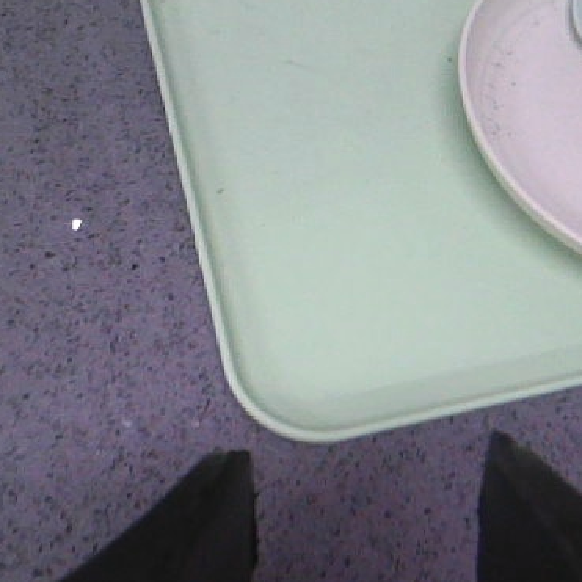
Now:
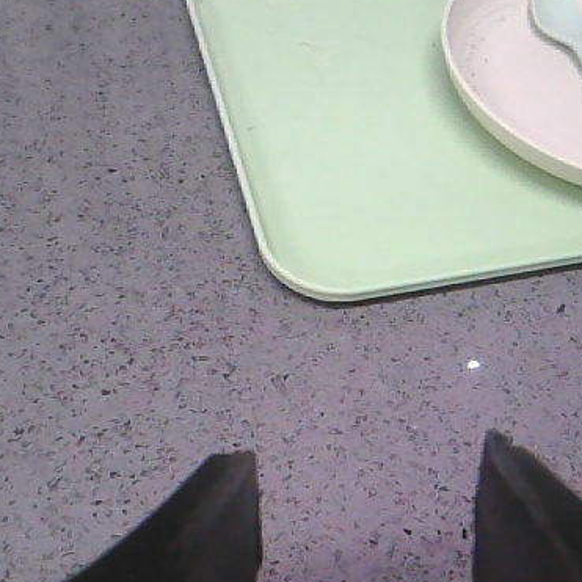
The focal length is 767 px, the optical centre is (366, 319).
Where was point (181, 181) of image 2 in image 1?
[134, 267]
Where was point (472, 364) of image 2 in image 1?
hidden
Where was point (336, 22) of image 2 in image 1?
[329, 27]
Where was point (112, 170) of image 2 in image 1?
[49, 253]
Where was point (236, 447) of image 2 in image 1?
out of view
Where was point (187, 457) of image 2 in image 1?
out of view
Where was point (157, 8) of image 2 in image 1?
[109, 12]
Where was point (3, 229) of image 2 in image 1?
out of view
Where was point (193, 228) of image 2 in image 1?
[148, 335]
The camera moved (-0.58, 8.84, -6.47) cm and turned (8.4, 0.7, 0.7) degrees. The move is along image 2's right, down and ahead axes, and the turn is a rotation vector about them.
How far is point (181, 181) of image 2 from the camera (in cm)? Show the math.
Same point in image 1: (134, 267)
Lens distortion: small
Corrected for the turn = (134, 267) rotated by (-8.4, -0.7, -0.7) degrees = (124, 383)
Parallax in y = 383 - 181 = 202 px
Pixels from centre = 383 - 319 = 64 px
Depth = (focal length · move down - pixels from centre · move ahead) / parallax = (767 · 8.84 - 64 · (-6.47)) / 202 = (6780.28 - (-414.08)) / 202 = 7194.36 / 202 = 35.6 cm
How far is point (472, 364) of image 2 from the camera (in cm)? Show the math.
Same point in image 1: hidden, so can't triangulate
Depth ≈ 31.8 cm
